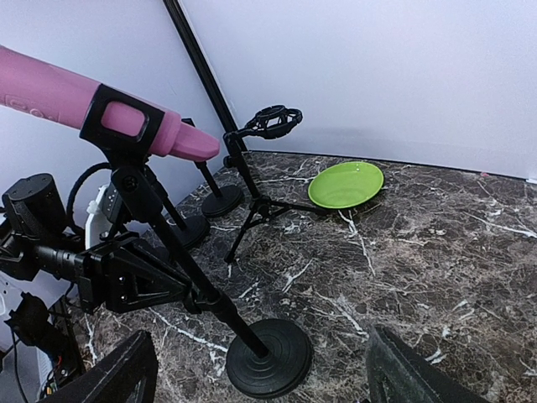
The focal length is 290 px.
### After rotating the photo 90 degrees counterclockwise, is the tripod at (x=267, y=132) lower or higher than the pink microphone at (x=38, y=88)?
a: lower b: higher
b

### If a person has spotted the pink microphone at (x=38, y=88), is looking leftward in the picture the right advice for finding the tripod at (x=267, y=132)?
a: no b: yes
a

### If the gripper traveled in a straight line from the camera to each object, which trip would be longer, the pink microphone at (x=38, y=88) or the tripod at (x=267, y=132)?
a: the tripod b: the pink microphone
a

